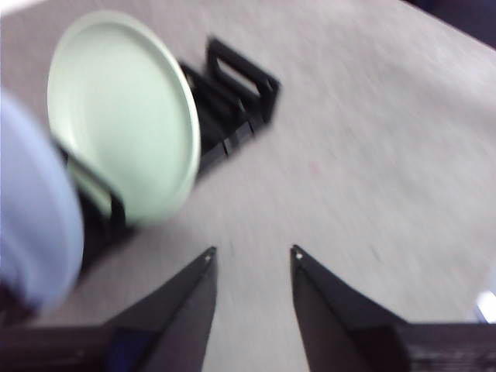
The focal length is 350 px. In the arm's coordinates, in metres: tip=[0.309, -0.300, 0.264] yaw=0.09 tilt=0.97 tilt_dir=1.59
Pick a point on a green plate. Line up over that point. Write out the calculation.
Green plate: at (122, 111)
Going straight down, the gripper lands at: (228, 363)
Error right in the image: about -0.115 m
Error up in the image: about 0.204 m
Image right, in the arm's axes = (cos(yaw), sin(yaw)) = (cos(0.09), sin(0.09)) = (0.996, 0.090)
Image up, in the arm's axes = (-sin(yaw), cos(yaw)) = (-0.090, 0.996)
Move = error right * image right + error up * image up = -0.115 * (0.996, 0.090) + 0.204 * (-0.090, 0.996) = (-0.133, 0.193) m
Goal = tip + move = (0.309, -0.300) + (-0.133, 0.193) = (0.176, -0.107) m
Distance to move = sqrt((-0.133)^2 + 0.193^2) = 0.234 m
Lined up already (within 0.02 m)? 0.234 >= 0.02, so no
